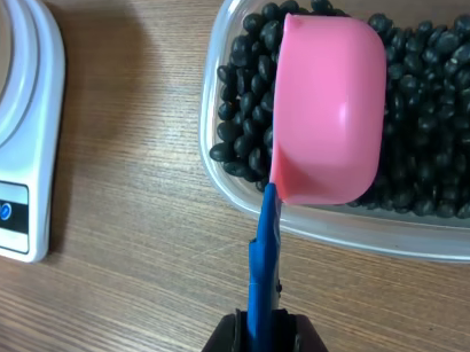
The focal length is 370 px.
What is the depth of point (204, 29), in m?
0.256
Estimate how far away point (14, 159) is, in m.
0.289
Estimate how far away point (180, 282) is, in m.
0.255
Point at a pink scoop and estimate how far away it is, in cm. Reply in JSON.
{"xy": [331, 68], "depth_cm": 12.4}
